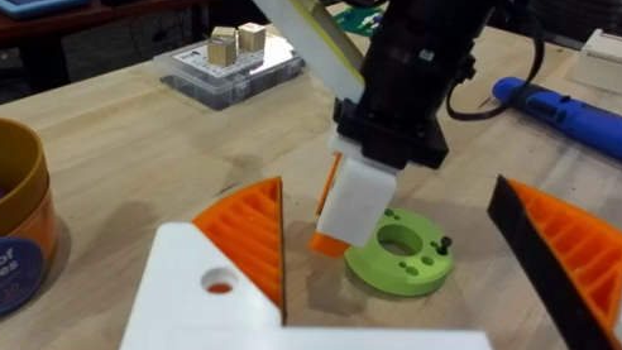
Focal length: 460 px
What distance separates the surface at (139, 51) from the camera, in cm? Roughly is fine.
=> 246 centimetres.
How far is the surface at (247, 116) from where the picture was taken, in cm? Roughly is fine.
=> 57 centimetres.
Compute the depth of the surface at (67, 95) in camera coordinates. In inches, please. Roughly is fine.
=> 23 inches.
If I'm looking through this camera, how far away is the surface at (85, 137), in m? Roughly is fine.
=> 0.50 metres.
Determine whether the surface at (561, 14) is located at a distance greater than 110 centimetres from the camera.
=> Yes.
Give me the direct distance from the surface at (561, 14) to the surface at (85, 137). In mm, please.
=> 1920 millimetres.
